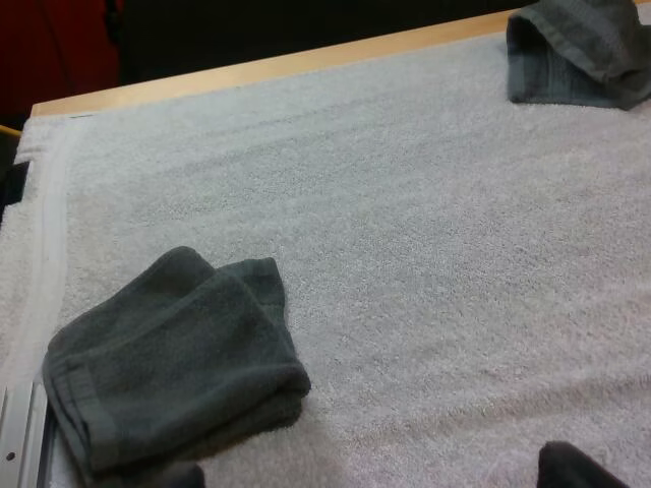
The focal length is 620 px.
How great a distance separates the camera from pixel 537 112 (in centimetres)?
62.1

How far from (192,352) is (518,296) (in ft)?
0.788

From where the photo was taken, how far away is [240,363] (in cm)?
41.0

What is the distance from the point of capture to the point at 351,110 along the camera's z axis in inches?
25.68

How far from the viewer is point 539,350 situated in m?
0.431

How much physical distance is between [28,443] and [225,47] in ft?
2.664

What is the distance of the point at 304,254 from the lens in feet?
1.690

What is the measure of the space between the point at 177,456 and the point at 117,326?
0.112m

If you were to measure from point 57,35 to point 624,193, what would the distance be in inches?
36.51

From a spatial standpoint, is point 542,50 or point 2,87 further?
point 2,87

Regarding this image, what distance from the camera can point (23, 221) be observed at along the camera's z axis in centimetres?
57.4

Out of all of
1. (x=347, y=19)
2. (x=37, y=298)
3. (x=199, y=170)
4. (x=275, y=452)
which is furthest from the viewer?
(x=347, y=19)

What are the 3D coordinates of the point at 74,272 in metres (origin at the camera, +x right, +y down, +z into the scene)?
(-0.222, 0.016, 0.523)

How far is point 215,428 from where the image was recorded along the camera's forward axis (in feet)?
1.291

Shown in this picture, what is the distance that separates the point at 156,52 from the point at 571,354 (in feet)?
3.030

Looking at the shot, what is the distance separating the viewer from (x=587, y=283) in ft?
1.530

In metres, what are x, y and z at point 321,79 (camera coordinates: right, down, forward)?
(-0.019, -0.195, 0.693)

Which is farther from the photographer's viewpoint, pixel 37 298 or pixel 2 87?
pixel 2 87

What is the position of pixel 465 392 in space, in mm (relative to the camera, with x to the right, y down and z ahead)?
(84, 92, 414)

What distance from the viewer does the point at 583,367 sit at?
0.418 m

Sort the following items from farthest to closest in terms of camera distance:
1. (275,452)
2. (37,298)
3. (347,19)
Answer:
(347,19) → (37,298) → (275,452)

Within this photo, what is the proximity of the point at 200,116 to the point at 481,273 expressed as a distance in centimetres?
35.3

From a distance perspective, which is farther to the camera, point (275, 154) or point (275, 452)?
point (275, 154)
